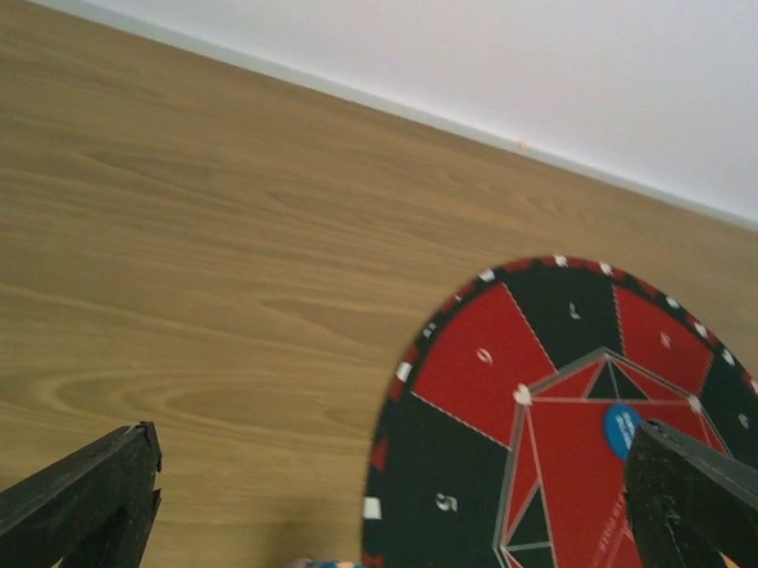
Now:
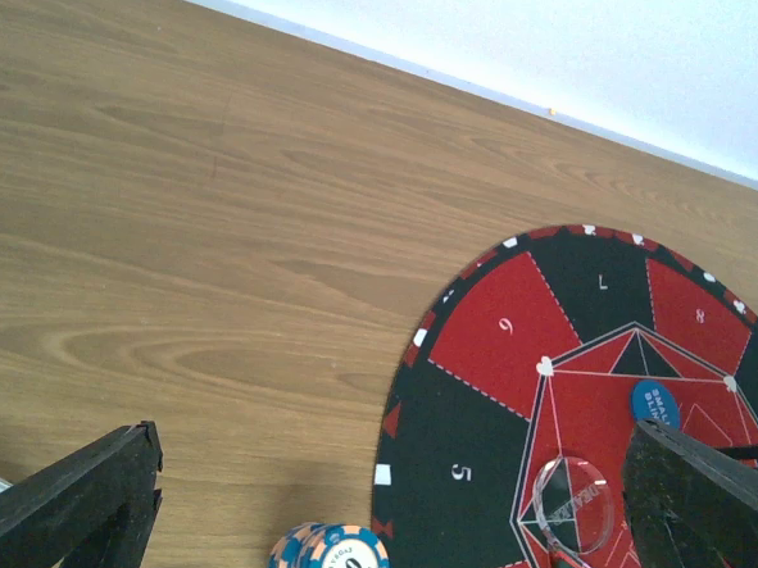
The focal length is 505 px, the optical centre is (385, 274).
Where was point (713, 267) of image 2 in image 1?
[675, 292]
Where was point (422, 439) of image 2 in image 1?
[408, 471]
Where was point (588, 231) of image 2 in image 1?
[559, 262]
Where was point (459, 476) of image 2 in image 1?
[445, 506]
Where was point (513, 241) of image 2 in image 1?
[490, 274]
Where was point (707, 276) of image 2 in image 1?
[670, 301]
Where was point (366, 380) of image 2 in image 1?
[352, 415]
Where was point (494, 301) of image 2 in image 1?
[473, 333]
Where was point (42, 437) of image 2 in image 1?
hidden
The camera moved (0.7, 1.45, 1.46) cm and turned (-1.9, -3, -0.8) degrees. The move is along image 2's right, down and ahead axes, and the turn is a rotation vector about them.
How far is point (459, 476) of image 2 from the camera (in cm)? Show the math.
In image 1: (445, 506)
Lens distortion: small
With the camera's turn undone = (445, 506) rotated by (1.9, 3, 0.8) degrees = (468, 489)
Shift in y = 489 - 476 = 13 px
Pixels from centre = 489 - 274 = 215 px
Depth = (focal length * move down - pixels from centre * move ahead) / shift = (505 * 1.45 - 215 * 1.46) / 13 = (732.25 - 313.9) / 13 = 418.35 / 13 = 32.2 cm
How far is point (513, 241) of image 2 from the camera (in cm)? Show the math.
In image 1: (490, 274)
Lens distortion: small
With the camera's turn undone = (490, 274) rotated by (1.9, 3, 0.8) degrees = (518, 259)
Shift in y = 259 - 241 = 18 px
Pixels from centre = 259 - 274 = -15 px
Depth = (focal length * move down - pixels from centre * move ahead) / shift = (505 * 1.45 - (-15) * 1.46) / 18 = (732.25 - (-21.9)) / 18 = 754.15 / 18 = 41.9 cm
